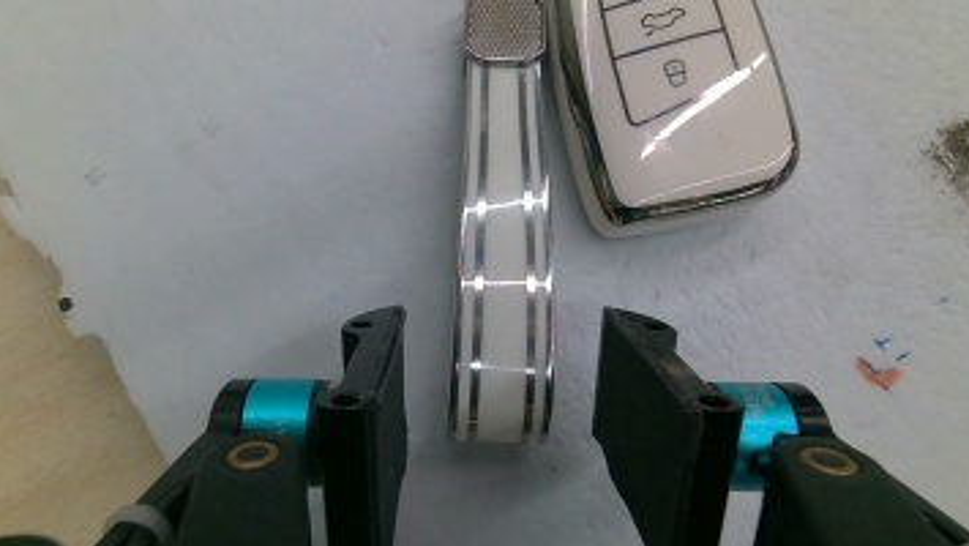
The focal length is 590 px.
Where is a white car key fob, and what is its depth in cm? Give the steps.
Location: (672, 96)
Endpoints: (563, 125), (778, 77)
Apparent span = sqrt((778 - 563)^2 + (125 - 77)^2) = 220 px
Actual span: about 4.1 cm
Distance from the camera = focal length * actual span / apparent span = 590 * 4.1 / 220 = 11.0 cm
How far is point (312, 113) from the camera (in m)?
0.128
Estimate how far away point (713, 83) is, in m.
0.113
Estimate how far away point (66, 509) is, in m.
0.124
